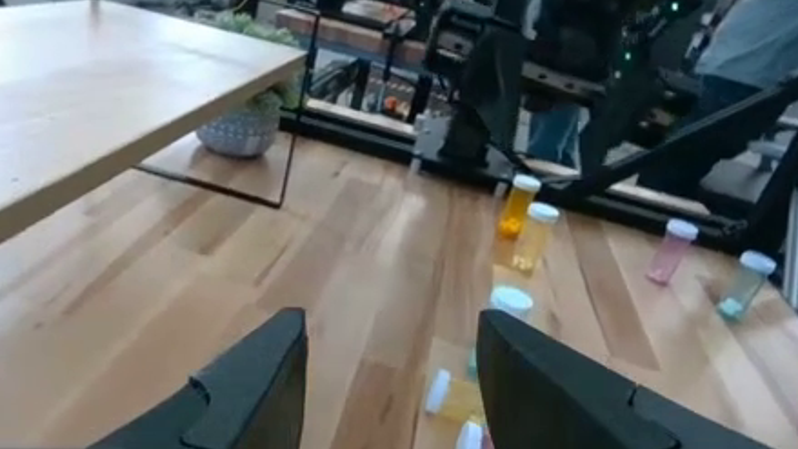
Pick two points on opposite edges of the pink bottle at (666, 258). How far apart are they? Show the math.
Real size ≈ 6.6 cm
Edges: (655, 282), (685, 222)
Size in the image = √((685 − 655)² + (282 − 222)²) = 67 px
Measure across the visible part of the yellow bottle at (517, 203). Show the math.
Real size ≈ 6.6 cm
Edges: (504, 236), (529, 177)
Size in the image = √((529 − 504)² + (236 − 177)²) = 64 px
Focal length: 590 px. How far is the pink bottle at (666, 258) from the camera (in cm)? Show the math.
Depth = focal length × real size / size in the image = 590 × 6.6 / 67 = 58.1 cm
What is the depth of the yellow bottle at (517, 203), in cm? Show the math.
Depth = focal length × real size / size in the image = 590 × 6.6 / 64 = 60.8 cm
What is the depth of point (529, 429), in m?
0.084
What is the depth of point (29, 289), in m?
0.379
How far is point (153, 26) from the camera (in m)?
0.457
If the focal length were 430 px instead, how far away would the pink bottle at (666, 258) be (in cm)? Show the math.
Depth = focal length × real size / size in the image = 430 × 6.6 / 67 = 42.4 cm
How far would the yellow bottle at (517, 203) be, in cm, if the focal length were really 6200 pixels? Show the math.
Depth = focal length × real size / size in the image = 6200 × 6.6 / 64 = 639.4 cm
